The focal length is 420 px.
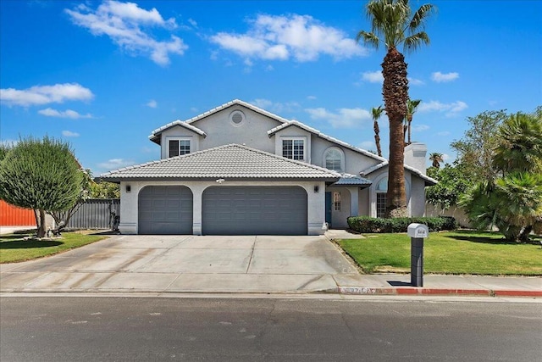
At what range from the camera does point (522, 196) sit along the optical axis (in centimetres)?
1659

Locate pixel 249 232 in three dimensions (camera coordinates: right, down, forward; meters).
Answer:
(-1.04, 2.49, 20.31)

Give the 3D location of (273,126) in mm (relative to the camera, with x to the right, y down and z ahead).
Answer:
(135, -3461, 26922)

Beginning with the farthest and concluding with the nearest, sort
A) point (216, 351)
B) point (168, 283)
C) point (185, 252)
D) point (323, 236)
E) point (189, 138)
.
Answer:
point (189, 138) → point (323, 236) → point (185, 252) → point (168, 283) → point (216, 351)

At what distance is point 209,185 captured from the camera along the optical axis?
2011 centimetres

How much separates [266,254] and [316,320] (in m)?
6.99

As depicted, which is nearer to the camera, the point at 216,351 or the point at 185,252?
the point at 216,351

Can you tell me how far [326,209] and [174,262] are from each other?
47.8 ft

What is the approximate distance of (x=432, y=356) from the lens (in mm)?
5430

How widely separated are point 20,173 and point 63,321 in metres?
10.5

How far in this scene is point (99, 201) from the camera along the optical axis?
24531mm

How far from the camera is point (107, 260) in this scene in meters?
12.8

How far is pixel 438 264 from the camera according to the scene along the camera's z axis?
38.6 feet

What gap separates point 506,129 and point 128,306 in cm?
1753

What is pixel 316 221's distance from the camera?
20031 mm

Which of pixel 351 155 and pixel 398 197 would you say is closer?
pixel 398 197

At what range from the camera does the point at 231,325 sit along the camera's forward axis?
21.9 ft

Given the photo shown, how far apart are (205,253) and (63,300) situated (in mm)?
6172

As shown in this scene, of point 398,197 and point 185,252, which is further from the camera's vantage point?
point 398,197

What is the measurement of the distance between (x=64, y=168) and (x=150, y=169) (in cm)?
484

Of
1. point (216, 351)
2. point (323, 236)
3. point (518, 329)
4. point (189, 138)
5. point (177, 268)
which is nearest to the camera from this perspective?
point (216, 351)

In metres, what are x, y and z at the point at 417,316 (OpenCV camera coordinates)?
(2.55, 2.35, 7.32)

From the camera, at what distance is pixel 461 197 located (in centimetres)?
2100
